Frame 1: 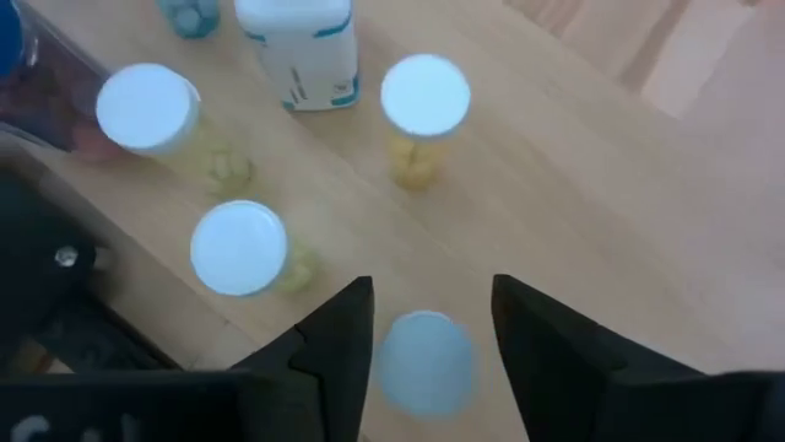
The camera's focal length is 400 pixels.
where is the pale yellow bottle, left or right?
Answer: Left
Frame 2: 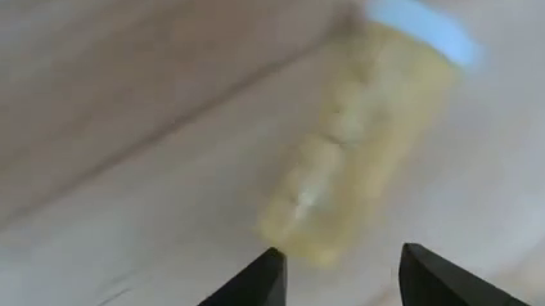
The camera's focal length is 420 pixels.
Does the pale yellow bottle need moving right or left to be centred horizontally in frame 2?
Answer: Left
